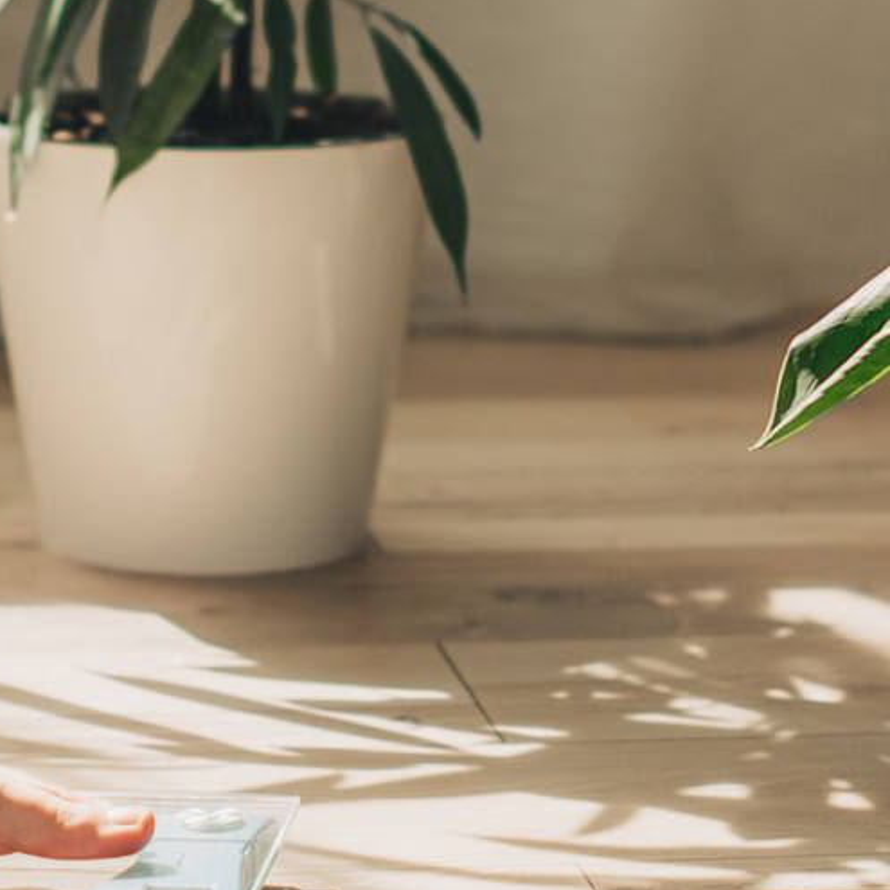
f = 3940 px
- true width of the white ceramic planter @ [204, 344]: 0.26 m.
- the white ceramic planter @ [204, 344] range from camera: 2.35 m.
